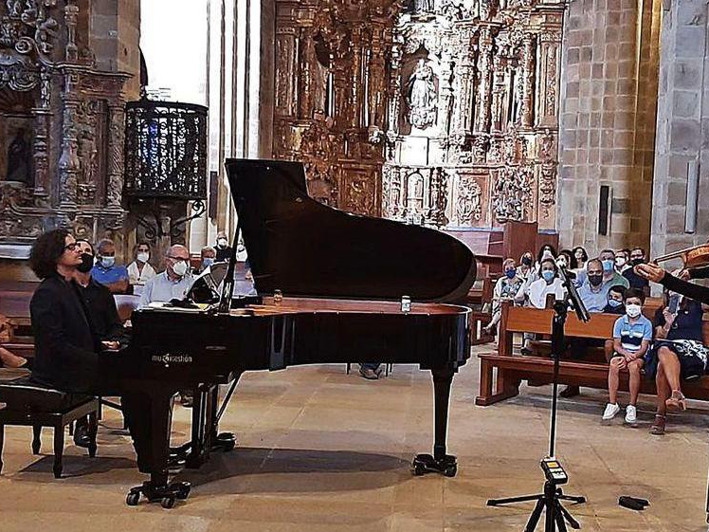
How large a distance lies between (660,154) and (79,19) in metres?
7.25

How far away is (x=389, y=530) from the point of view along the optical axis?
4.99 m

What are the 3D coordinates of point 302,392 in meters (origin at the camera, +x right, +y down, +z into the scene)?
(-0.46, 1.12, 9.09)

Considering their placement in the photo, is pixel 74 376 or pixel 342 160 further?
pixel 342 160

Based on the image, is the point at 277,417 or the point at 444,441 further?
the point at 277,417

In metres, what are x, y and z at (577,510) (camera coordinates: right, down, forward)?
(1.20, 1.31, 5.43)

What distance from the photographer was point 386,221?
20.7ft

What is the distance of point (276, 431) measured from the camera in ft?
23.9

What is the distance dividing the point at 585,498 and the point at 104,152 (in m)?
8.19

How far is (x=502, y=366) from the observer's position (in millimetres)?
8533

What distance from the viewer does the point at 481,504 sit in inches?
216

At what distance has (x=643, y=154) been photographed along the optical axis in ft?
54.5

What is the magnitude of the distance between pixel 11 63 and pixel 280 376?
4929 millimetres

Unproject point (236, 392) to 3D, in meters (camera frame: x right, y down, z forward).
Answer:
(-1.02, 1.09, 8.93)

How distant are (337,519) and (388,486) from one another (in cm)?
75

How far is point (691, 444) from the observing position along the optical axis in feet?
23.6

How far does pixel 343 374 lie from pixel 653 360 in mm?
3547

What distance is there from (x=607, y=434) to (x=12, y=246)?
6.92m

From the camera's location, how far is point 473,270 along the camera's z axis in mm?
6211

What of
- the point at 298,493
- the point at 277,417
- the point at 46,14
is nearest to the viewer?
the point at 298,493

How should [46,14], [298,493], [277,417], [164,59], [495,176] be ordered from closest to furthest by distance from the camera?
[298,493] < [277,417] < [46,14] < [164,59] < [495,176]

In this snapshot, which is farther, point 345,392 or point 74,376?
point 345,392

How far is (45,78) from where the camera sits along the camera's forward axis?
11708mm
